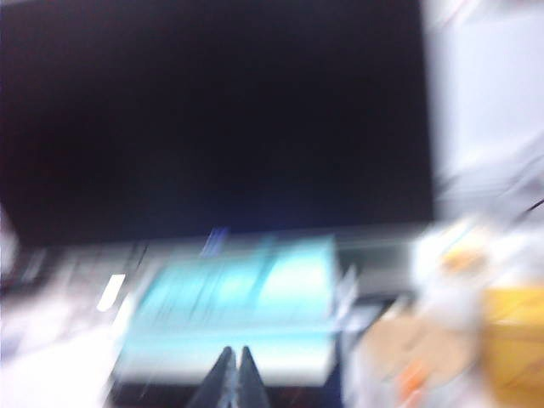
Q: How far away from the fingertips is the turquoise top book at x=238, y=314 (mm)? Just the number.
A: 363
